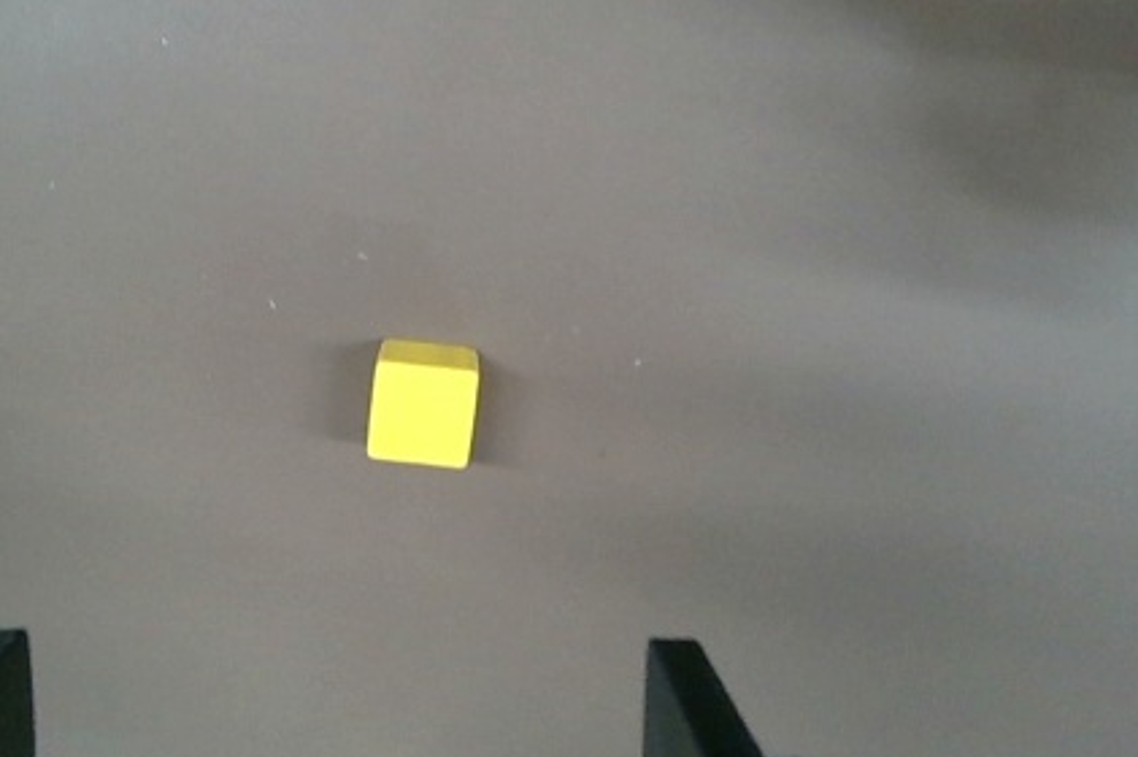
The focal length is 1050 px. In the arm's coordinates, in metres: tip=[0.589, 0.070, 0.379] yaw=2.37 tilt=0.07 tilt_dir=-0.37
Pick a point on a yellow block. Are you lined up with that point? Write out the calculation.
Yellow block: pixel (420, 404)
Going straight down, the gripper lands at: (433, 293)
Error right in the image ≈ -0.006 m
Error up in the image ≈ -0.047 m
Image right, in the arm's axes = (cos(yaw), sin(yaw)) = (cos(2.37), sin(2.37)) = (-0.717, 0.697)
Image up, in the arm's axes = (-sin(yaw), cos(yaw)) = (-0.697, -0.717)
Move = error right × image right + error up × image up = -0.006 × (-0.717, 0.697) + (-0.047) × (-0.697, -0.717) = (0.037, 0.030) m
New position = tip + move = (0.589, 0.070) + (0.037, 0.030) = (0.626, 0.100) m
Length of the move = √(0.037² + 0.030²) = 0.048 m
Lined up (within 0.02 m)? 0.048 ≥ 0.02, so no
